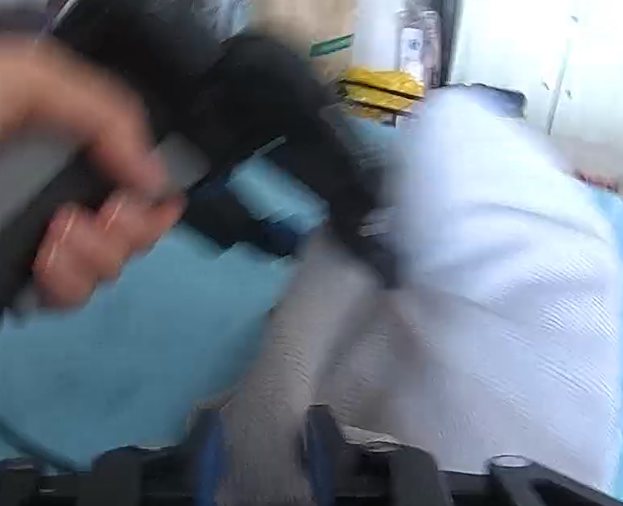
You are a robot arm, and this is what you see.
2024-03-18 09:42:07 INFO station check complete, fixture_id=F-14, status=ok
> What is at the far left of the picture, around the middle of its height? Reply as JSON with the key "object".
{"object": "a person's hand"}
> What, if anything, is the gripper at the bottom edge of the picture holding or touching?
It seems to have pale grey, textured fabric between its jaws, though blur makes it hard to tell whether it is gripping it.
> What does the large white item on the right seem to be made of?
It seems to be made of a soft, textured woven or knitted fabric.
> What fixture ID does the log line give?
The log line gives the fixture ID as F-14.
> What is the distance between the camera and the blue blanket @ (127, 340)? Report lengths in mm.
353
